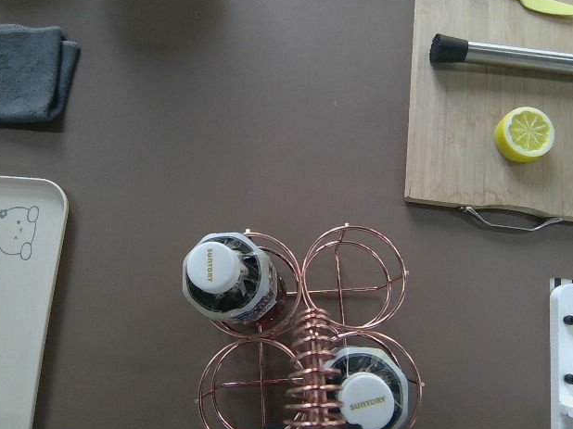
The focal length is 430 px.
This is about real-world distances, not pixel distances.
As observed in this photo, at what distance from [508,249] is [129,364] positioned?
16.95 inches

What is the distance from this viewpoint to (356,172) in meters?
0.499

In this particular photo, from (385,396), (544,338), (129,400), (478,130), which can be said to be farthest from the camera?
(478,130)

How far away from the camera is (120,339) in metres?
0.450

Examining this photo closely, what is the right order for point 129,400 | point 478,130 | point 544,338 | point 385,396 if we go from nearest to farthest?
point 385,396
point 129,400
point 544,338
point 478,130

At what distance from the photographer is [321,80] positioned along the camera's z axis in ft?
1.718

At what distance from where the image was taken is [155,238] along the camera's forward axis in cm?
47.4

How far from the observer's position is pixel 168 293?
1.516ft

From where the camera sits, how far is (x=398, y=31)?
0.542m

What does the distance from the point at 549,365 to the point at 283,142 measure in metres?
0.379

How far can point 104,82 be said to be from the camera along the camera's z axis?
0.513 m

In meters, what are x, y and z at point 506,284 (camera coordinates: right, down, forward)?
(0.243, 0.078, 0.477)

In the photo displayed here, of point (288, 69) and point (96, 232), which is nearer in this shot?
point (96, 232)

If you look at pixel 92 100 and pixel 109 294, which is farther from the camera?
pixel 92 100

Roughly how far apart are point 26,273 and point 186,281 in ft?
0.900

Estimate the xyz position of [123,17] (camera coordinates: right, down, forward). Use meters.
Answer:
(-0.201, -0.245, 0.533)

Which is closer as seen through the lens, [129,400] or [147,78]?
[129,400]

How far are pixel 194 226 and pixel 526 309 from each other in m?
0.376

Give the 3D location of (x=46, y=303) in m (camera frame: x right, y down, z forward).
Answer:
(-0.251, 0.093, 0.449)

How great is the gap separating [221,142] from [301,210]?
0.406 feet

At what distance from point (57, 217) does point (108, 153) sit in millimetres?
90

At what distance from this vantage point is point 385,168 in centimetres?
50.2

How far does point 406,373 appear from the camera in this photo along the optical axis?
1.488 ft
